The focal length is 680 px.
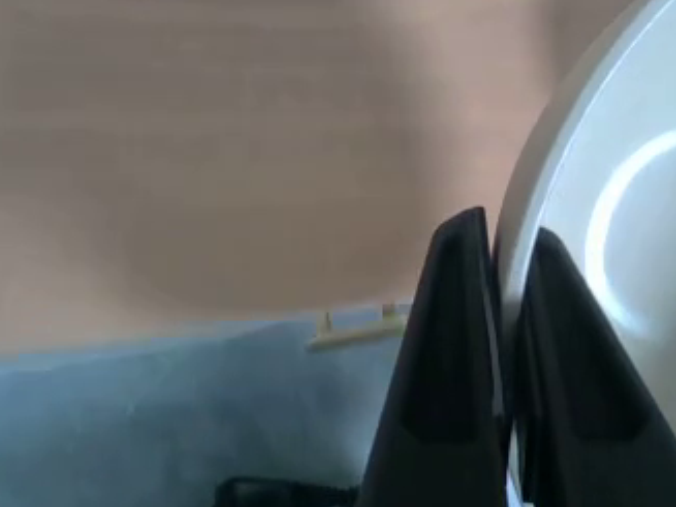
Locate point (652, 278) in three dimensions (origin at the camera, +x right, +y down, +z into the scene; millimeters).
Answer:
(80, 6, 163)

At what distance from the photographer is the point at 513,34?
0.833 feet

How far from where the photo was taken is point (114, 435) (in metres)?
0.915

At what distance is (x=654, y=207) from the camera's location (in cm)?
15.9

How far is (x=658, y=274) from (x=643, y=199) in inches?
0.80

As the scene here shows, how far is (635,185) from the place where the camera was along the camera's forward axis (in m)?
0.157

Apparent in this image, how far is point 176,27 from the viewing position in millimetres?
205

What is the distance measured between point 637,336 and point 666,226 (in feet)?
0.095

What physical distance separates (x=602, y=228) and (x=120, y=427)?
34.00 inches

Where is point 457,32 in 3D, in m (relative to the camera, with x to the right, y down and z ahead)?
(0.044, -0.080, 0.244)

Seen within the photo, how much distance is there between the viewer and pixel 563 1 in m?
0.267

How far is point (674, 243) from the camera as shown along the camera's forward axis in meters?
0.162

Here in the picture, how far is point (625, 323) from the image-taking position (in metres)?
0.163

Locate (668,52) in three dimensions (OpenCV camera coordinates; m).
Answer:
(0.069, -0.042, 0.134)

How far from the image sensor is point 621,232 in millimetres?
160
